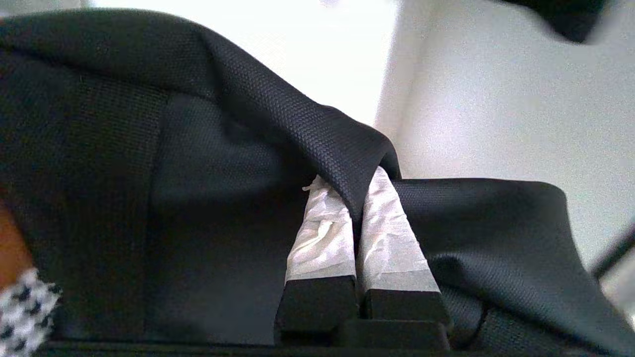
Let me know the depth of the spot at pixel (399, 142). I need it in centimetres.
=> about 78.9cm
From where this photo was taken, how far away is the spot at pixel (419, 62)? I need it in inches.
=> about 27.0in
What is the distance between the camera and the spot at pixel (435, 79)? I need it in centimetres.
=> about 66.2cm
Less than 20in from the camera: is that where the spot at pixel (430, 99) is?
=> no
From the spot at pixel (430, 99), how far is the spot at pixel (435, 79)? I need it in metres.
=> about 0.042m
